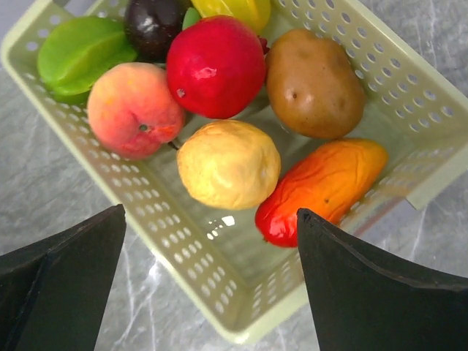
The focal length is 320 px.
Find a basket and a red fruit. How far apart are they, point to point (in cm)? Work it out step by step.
Basket: at (237, 274), depth ≈ 28.4 cm
Red fruit: at (216, 66), depth ≈ 21.0 cm
Gap across the image ≈ 16.2 cm
Depth gap = 28.4 - 21.0 = 7.4 cm
Straight-line distance = √(gap across the image² + depth gap²) = √(16.2² + 7.4²) = 17.8 cm
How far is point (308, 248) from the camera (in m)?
0.129
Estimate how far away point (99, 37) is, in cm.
26.4
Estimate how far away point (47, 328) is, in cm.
8.5
